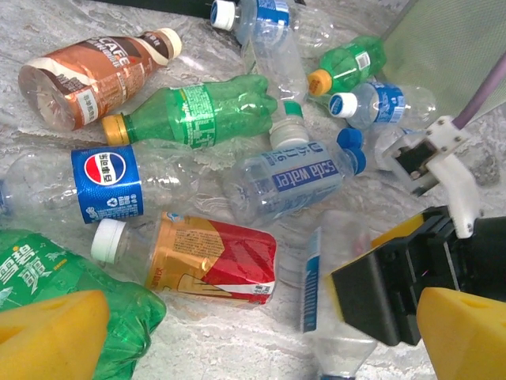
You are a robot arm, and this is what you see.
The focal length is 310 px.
The white-capped blue-labelled bottle at (375, 103), as compared with the Pepsi bottle at (67, 188), is found further to the right in the image.
Out of the large green bottle at (39, 271) and the small green bottle at (211, 112), the one positioned closer to the gripper's fingertips is the large green bottle.
The way the large green bottle at (39, 271) must go, vertically in the frame, to land at the white-capped blue-labelled bottle at (375, 103) is up.
